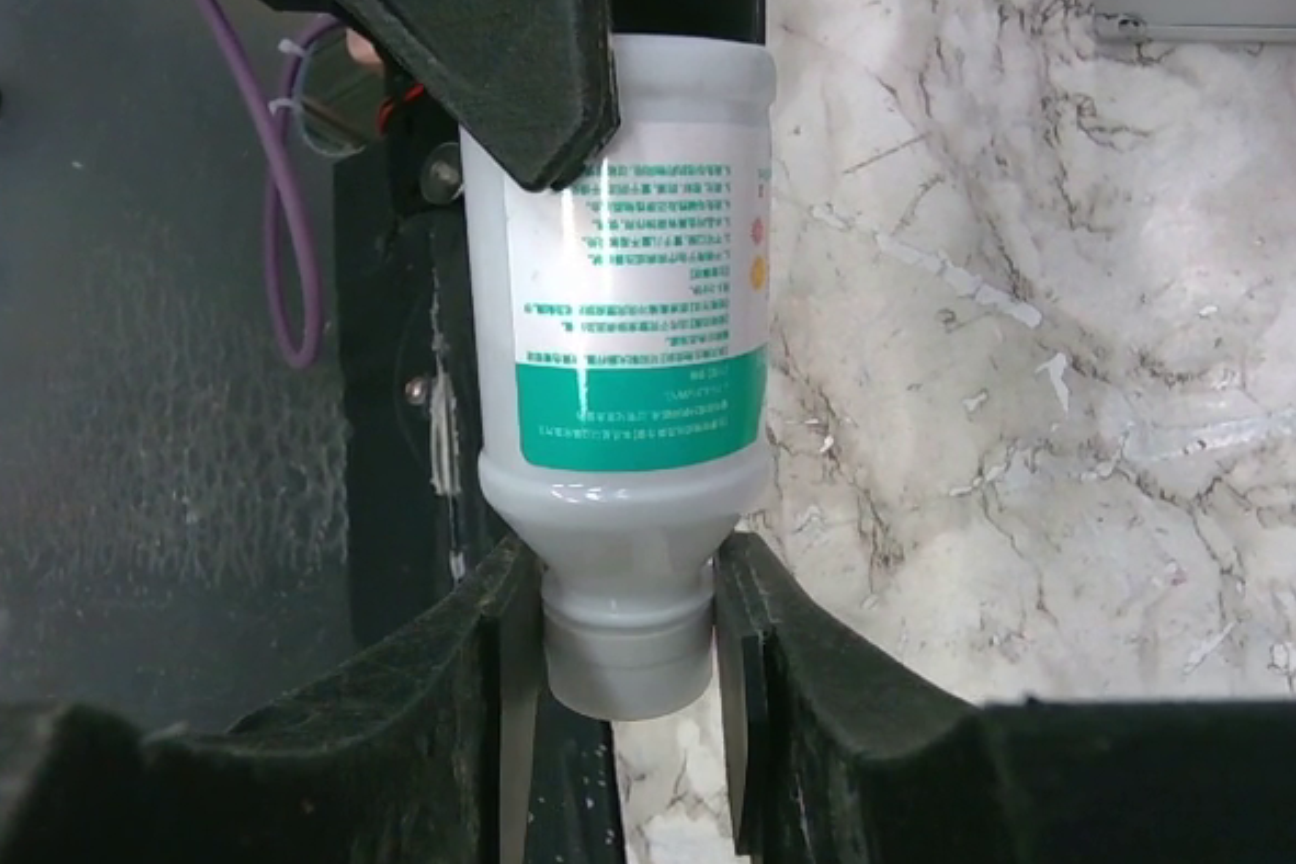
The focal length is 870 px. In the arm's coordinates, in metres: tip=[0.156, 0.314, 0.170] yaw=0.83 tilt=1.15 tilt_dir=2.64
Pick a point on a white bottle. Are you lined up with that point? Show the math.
White bottle: at (621, 319)
Spot straight below the gripper: (633, 544)
Error right in the picture ≈ 0.022 m
Error up in the picture ≈ 0.024 m
Picture right, in the arm's axes = (cos(yaw), sin(yaw)) = (cos(0.83), sin(0.83)) = (0.675, 0.738)
Picture up, in the arm's axes = (-sin(yaw), cos(yaw)) = (-0.738, 0.675)
Move = error right * picture right + error up * picture up = 0.022 * (0.675, 0.738) + 0.024 * (-0.738, 0.675) = (-0.003, 0.032) m
Target = tip + move = (0.156, 0.314) + (-0.003, 0.032) = (0.153, 0.346) m
Distance to move = sqrt((-0.003)^2 + 0.032^2) = 0.032 m
Lined up (within 0.02 m)? 0.032 >= 0.02, so no
